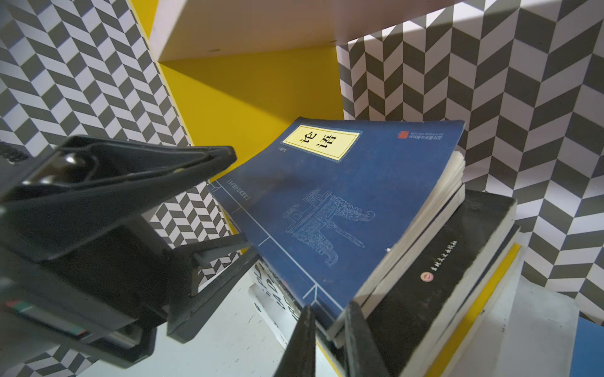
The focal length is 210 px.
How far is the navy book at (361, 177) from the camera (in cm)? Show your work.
True size ≈ 14.9 cm
Edge pixels: (263, 259), (430, 122)
Apparent size = √((430 − 263)² + (259 − 122)²) = 216 px
Distance from the camera = focal length × true size / apparent size = 210 × 14.9 / 216 = 14.5 cm
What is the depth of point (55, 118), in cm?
35.4
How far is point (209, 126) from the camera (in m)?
0.195
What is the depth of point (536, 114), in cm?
21.4
